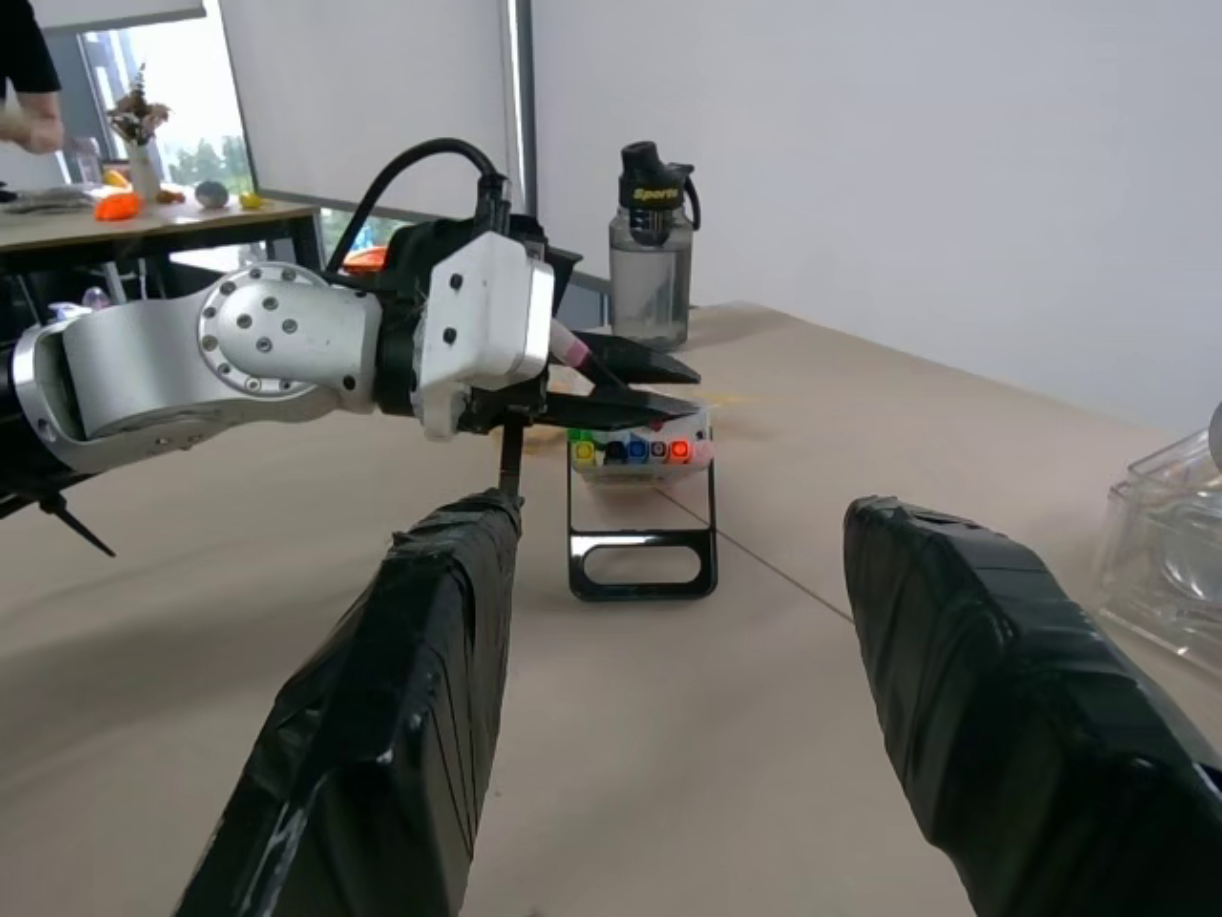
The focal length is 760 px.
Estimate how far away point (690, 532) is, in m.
0.384
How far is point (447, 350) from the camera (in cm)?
26.5
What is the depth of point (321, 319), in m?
0.291
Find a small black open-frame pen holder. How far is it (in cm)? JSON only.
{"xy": [625, 539], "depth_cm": 38.4}
